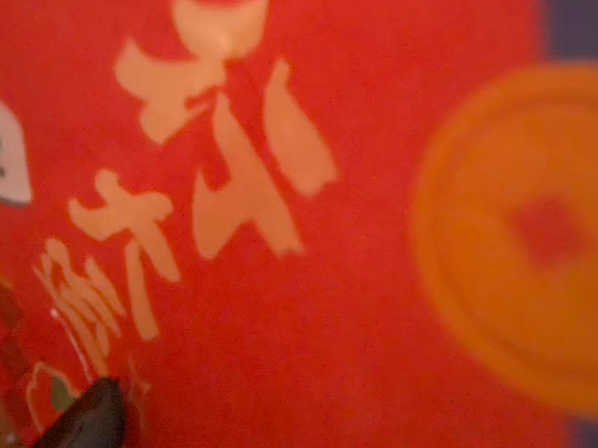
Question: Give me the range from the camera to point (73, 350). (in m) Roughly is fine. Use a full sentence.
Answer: The camera is separated from point (73, 350) by 0.11 m.

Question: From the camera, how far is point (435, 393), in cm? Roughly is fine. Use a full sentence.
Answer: Seen from the camera, point (435, 393) lies at a depth of 7 cm.

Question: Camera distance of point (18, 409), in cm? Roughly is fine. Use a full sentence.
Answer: In camera coordinates, point (18, 409) has a depth of 14 cm.

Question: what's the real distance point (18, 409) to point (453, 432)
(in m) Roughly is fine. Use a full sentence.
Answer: Between point (18, 409) and point (453, 432), the distance is 0.13 m.

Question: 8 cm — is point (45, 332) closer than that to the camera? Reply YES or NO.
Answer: NO

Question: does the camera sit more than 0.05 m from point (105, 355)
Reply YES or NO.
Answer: YES

